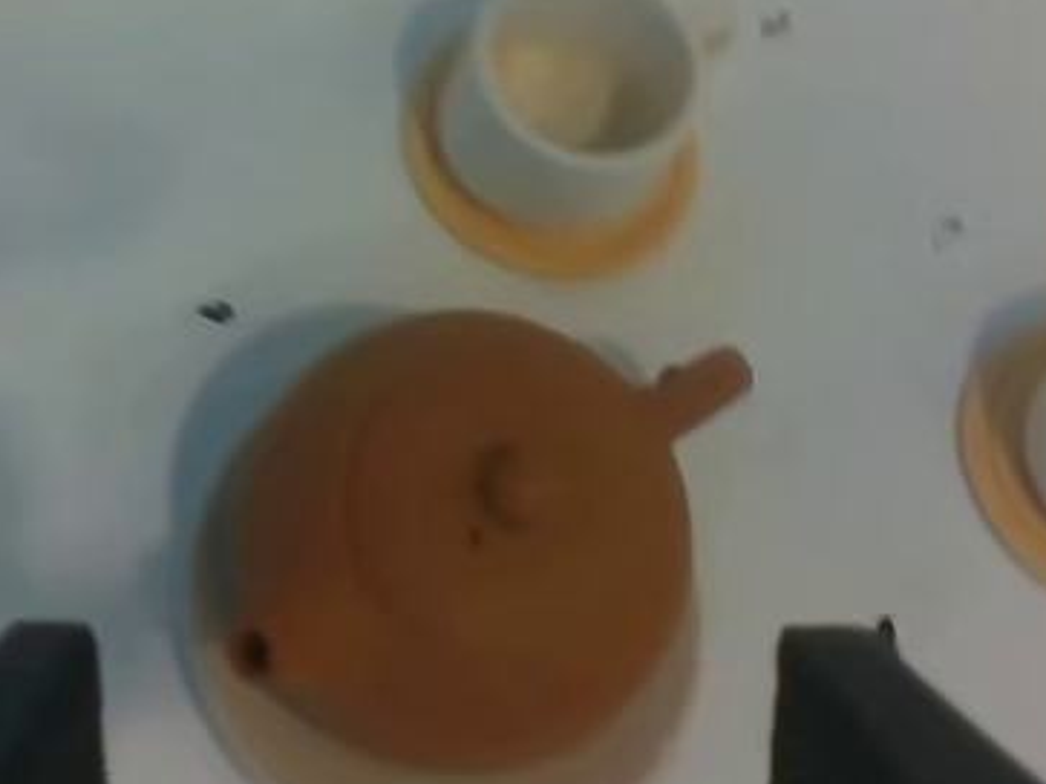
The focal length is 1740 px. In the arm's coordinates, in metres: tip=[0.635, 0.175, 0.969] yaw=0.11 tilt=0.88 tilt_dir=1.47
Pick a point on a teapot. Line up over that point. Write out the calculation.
Teapot: pixel (479, 551)
Where the gripper would land: below the image
Gap right in the image ~ 0.052 m
Gap up in the image ~ 0.058 m
Image right, in the arm's axes = (cos(yaw), sin(yaw)) = (cos(0.11), sin(0.11)) = (0.994, 0.110)
Image up, in the arm's axes = (-sin(yaw), cos(yaw)) = (-0.110, 0.994)
Move = gap right * image right + gap up * image up = 0.052 * (0.994, 0.110) + 0.058 * (-0.110, 0.994) = (0.045, 0.063) m
Goal = tip + move = (0.635, 0.175) + (0.045, 0.063) = (0.680, 0.238) m
Length of the move = sqrt(0.045**2 + 0.063**2) = 0.077 m
Lined up before the move (within 0.02 m)? 0.077 >= 0.02, so no
